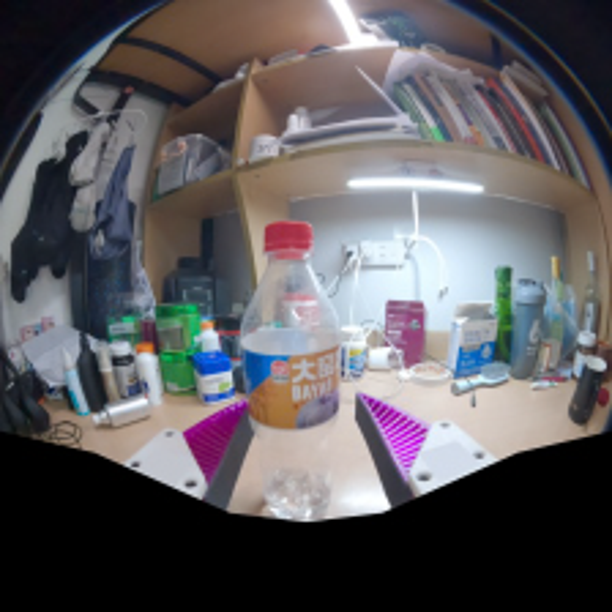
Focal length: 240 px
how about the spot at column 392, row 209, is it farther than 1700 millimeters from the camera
No
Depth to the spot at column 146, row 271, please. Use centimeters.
Maybe 59.6 centimeters.
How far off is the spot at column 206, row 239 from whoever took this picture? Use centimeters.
Roughly 83.2 centimeters.
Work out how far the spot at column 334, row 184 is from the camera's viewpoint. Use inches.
Approximately 21.1 inches.
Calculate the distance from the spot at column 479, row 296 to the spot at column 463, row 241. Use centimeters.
Around 18.7 centimeters.
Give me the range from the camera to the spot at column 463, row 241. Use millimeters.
Looks like 634 millimeters.
